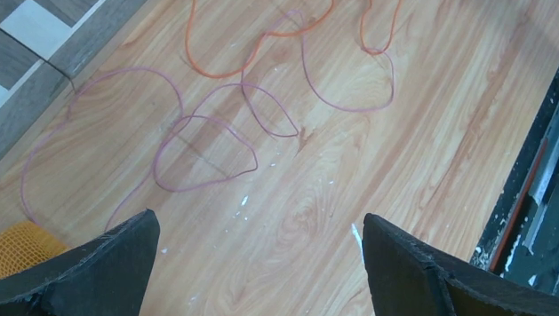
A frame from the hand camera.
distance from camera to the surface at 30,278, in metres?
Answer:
0.079 metres, roughly.
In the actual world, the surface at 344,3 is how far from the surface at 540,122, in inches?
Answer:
It comes to 10.6 inches.
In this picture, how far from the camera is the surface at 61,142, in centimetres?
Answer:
The camera is 25.5 centimetres from the surface at 61,142.
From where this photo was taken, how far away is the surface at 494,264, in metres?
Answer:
Its depth is about 0.393 metres.
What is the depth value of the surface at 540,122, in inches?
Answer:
Maybe 17.7 inches.
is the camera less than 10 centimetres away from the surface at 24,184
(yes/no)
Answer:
No.
